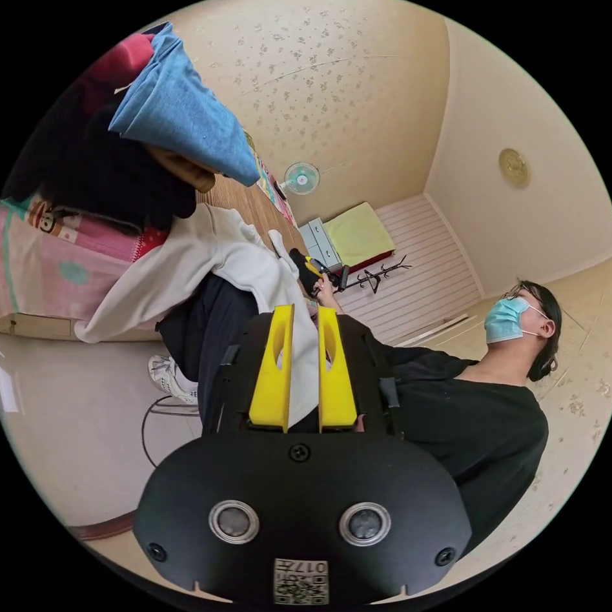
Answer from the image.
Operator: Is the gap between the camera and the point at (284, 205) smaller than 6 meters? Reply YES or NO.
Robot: YES
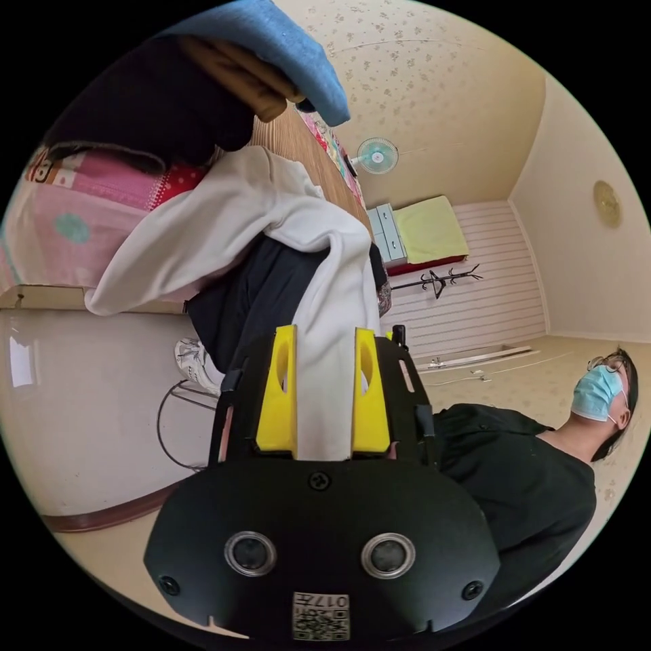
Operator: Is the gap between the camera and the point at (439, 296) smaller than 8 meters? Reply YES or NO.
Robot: YES
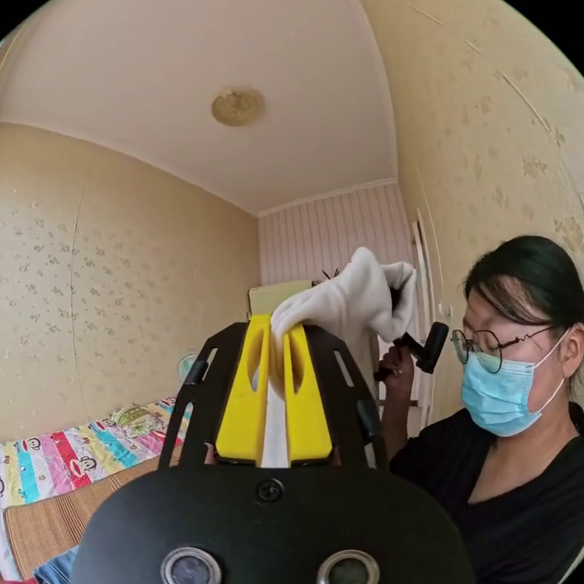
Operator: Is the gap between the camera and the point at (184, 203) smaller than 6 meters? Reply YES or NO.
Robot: YES
